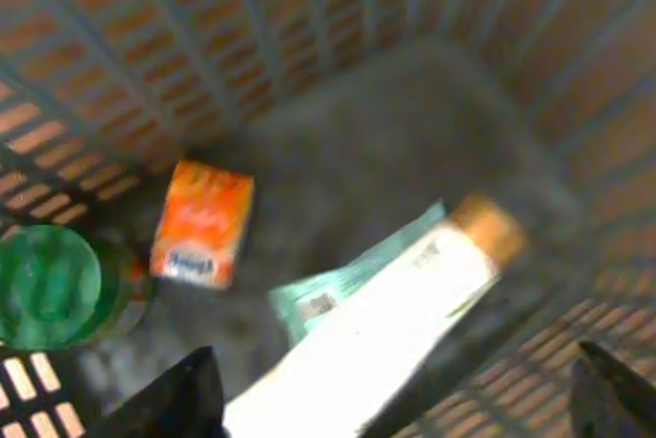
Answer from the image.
Which side of the green round lid, right or left from the camera's view, can a gripper come in from sideways with no risk of bumping the pale green packet at [304, 299]? Answer: left
Numbering the items starting from the image's left edge, which gets number 1, the green round lid or the pale green packet at [304, 299]? Answer: the green round lid
